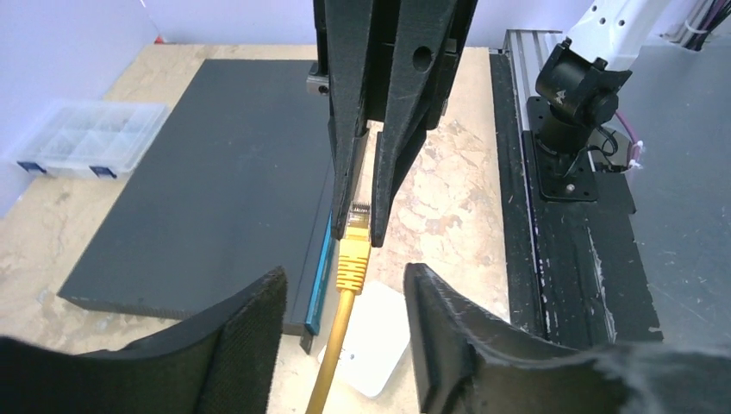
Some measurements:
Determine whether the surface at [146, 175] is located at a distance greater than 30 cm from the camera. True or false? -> True.
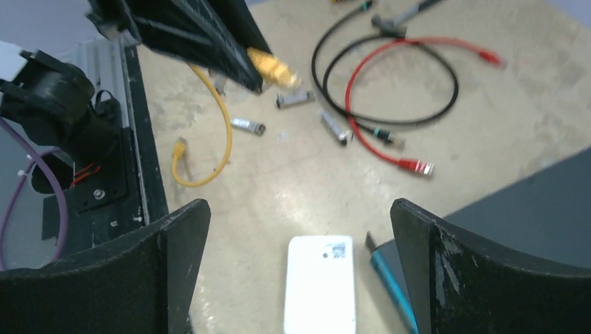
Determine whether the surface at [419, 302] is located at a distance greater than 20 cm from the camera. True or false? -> False.
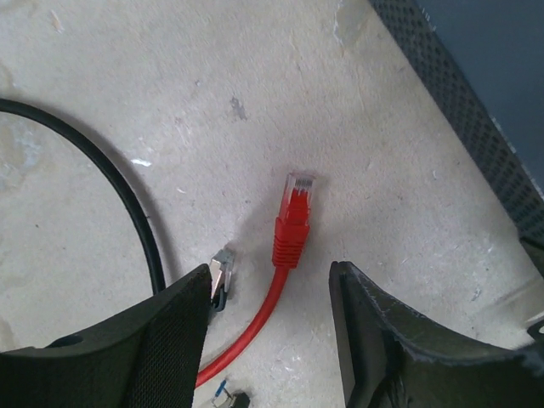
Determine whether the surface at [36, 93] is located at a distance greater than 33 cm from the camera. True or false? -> False.
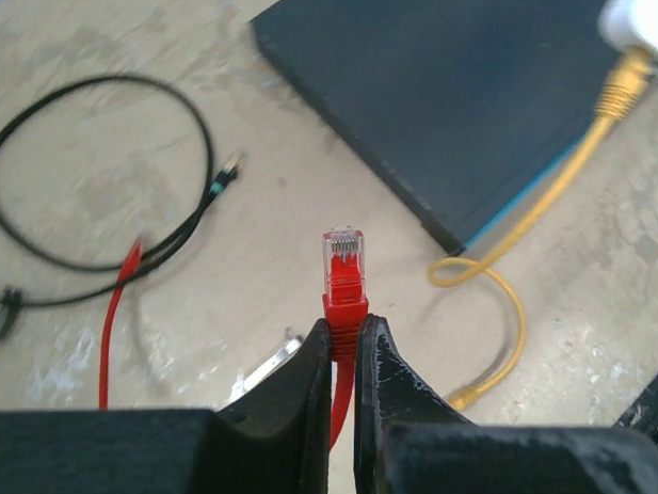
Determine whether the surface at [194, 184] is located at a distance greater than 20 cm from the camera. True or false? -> True.
